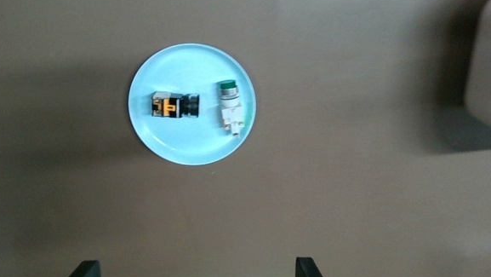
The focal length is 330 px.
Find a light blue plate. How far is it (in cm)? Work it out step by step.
Pixel: (193, 151)
Opposite edges: (128, 104), (256, 104)
Size in the image = 256 - 128 = 128 px
Physical size ≈ 18.8 cm
Distance = focal length · physical size / size in the image = 330 · 18.8 / 128 = 48.5 cm
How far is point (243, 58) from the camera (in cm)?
47.6
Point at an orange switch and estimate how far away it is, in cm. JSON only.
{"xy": [174, 105], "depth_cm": 46.3}
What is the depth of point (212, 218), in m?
0.579
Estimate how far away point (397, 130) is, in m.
0.527
